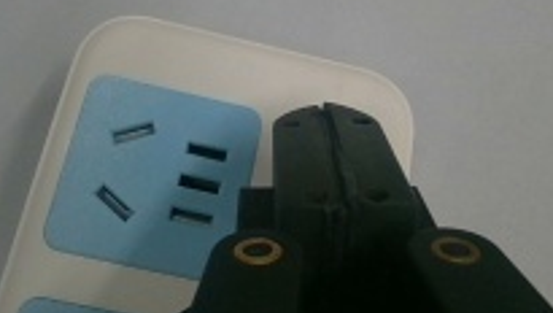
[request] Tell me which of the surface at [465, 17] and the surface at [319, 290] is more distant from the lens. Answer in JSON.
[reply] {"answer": "surface at [465, 17]"}
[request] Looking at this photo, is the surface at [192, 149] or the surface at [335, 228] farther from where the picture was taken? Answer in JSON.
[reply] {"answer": "surface at [192, 149]"}
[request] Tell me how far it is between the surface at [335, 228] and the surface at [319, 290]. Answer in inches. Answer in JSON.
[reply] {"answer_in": 0.4}
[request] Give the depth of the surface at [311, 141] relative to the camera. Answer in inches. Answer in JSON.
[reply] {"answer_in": 3.5}
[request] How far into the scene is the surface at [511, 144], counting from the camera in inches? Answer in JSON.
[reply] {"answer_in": 6.1}
